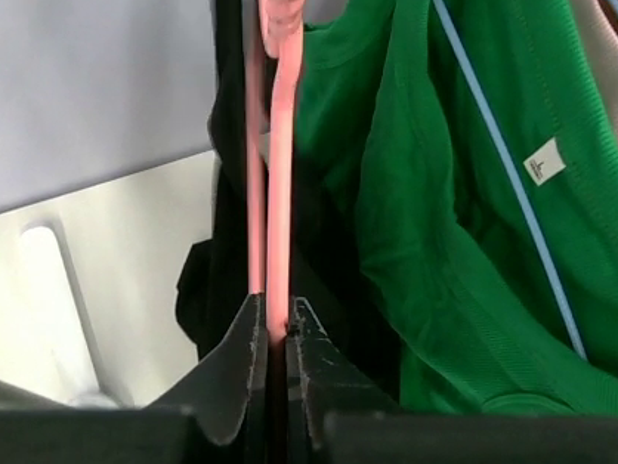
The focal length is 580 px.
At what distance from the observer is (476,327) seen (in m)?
0.28

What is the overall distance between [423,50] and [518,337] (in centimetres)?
13.4

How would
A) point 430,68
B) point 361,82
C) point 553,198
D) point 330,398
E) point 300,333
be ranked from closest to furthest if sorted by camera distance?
point 330,398, point 300,333, point 553,198, point 430,68, point 361,82

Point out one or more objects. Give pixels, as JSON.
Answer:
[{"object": "pink hanger", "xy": [283, 141]}]

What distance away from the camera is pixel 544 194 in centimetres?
22.3

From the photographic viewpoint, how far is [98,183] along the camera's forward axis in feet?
1.79

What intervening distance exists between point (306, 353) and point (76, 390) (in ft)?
1.36

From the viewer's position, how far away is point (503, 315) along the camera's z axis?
25.3 cm

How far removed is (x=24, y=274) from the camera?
1.650 feet

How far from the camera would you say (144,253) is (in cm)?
52.2

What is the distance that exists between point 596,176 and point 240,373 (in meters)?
0.15

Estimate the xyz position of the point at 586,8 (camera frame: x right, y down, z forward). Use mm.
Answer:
(110, -89, 232)

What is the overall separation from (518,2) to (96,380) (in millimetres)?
410

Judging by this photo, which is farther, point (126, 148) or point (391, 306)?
point (126, 148)

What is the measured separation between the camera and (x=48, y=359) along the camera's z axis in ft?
1.57

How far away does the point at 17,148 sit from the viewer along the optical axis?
45.1cm

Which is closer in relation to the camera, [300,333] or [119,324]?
[300,333]

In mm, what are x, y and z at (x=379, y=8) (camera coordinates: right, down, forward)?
(36, -115, 298)
